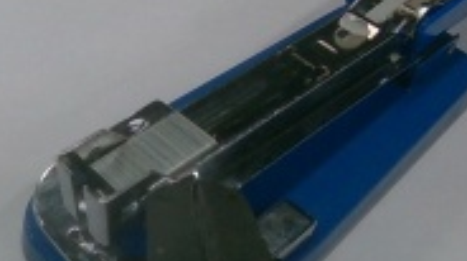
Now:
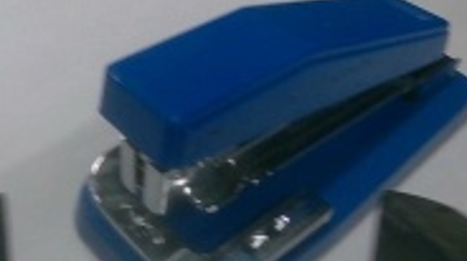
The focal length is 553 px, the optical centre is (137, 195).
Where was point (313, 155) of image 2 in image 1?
[294, 157]
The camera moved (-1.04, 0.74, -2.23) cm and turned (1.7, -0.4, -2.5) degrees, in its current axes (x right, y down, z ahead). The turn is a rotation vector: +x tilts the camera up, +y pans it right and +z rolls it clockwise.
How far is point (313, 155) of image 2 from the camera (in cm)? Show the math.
Same point in image 1: (294, 157)
Lens distortion: small
With the camera's turn undone = (294, 157) rotated by (-1.7, 0.4, 2.5) degrees = (299, 180)
Shift in y = 180 - 155 = 25 px
Pixels from centre = 180 - 195 = -15 px
Depth = (focal length * move down - pixels from centre * move ahead) / shift = (553 * 0.74 - (-15) * (-2.23)) / 25 = (409.22 - 33.45) / 25 = 375.77 / 25 = 15.0 cm
